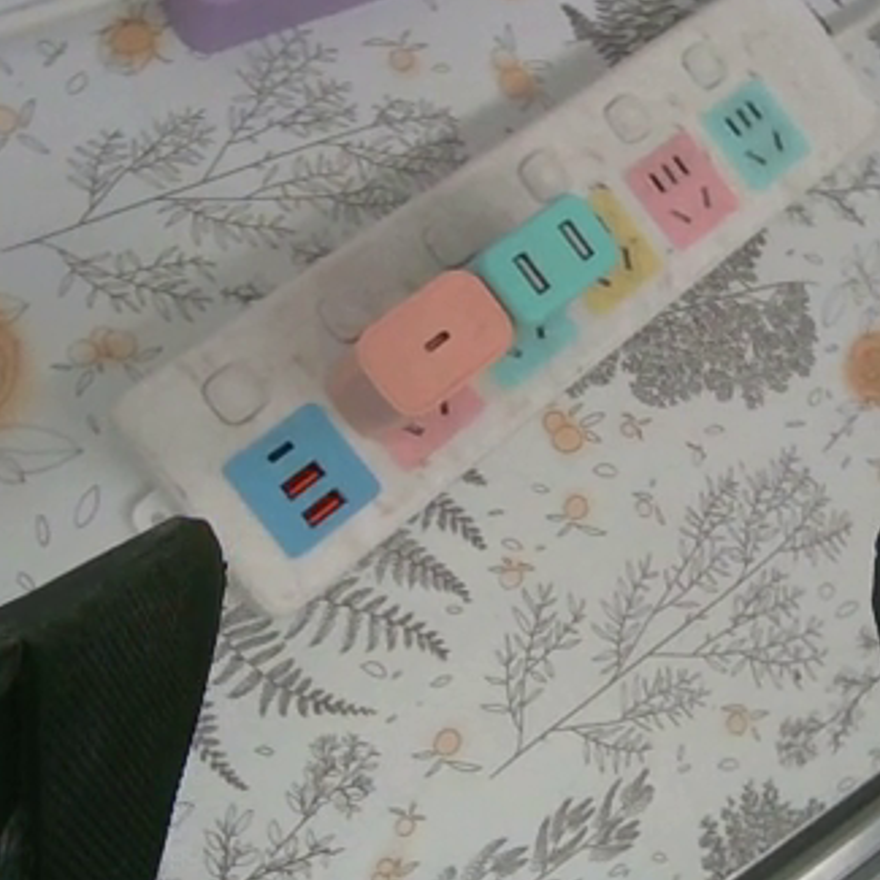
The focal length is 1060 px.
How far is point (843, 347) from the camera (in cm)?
42.6
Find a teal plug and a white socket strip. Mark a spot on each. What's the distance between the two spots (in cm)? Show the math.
Teal plug: pixel (545, 261), depth ≈ 29.7 cm
White socket strip: pixel (775, 28), depth ≈ 40.4 cm
Difference across the image ≈ 13.7 cm
Depth difference = 40.4 − 29.7 = 10.7 cm
Straight-line distance = √(difference across the image² + depth difference²) = √(13.7² + 10.7²) = 17.4 cm
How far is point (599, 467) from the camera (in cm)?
37.5
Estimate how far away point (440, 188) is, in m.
0.342
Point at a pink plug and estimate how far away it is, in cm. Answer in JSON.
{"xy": [434, 339], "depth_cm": 28.4}
